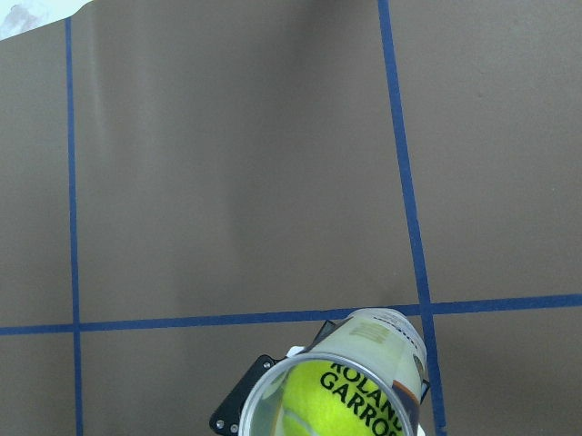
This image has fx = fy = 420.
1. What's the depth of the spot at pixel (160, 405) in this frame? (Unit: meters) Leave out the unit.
0.455
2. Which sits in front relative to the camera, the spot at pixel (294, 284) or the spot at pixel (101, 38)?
spot at pixel (294, 284)
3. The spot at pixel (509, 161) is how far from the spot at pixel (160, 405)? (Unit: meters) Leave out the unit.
0.429
